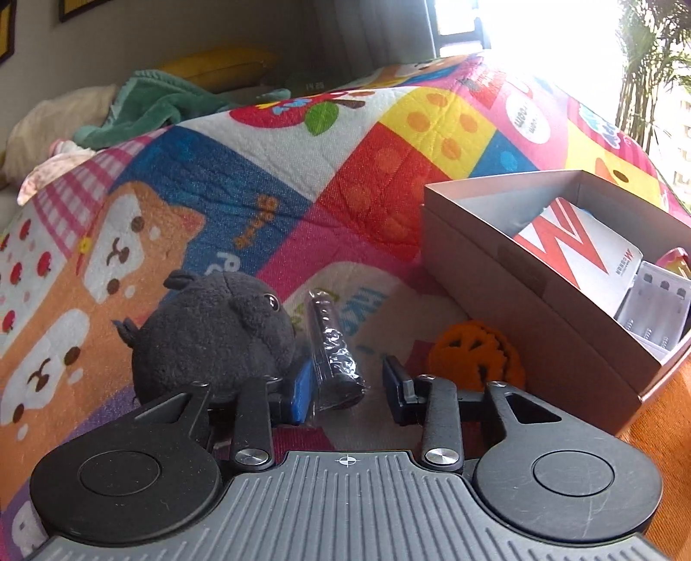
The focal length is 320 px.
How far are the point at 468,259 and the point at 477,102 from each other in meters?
0.225

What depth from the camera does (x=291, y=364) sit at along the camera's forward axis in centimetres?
13.9

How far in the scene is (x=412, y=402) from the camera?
0.320 ft

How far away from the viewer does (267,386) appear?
93mm

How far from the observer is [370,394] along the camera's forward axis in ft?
0.542

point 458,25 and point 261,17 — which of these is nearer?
point 261,17

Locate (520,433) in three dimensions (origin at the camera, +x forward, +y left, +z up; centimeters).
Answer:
(6.4, -4.2, -3.6)

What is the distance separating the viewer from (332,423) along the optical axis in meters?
0.152

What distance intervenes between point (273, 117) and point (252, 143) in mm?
35

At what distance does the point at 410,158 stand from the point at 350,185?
0.203 feet

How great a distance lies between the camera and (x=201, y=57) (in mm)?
623

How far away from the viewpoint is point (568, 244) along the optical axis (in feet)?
0.572

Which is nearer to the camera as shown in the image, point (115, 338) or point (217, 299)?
point (217, 299)

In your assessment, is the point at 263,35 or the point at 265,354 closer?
the point at 265,354

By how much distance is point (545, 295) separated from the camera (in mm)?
129

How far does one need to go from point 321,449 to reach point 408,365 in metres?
0.069

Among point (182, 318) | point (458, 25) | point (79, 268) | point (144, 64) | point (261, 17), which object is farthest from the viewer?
point (458, 25)

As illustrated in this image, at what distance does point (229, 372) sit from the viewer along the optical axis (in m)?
0.122

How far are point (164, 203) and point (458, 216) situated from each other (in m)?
0.255

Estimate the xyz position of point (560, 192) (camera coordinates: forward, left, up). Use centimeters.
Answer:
(25.2, -20.4, 8.8)

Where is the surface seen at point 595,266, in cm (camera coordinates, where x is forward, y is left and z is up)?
(16.0, -15.7, 1.2)

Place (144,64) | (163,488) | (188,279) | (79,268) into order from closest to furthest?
(163,488)
(188,279)
(79,268)
(144,64)

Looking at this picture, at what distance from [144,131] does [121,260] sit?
46.3 centimetres
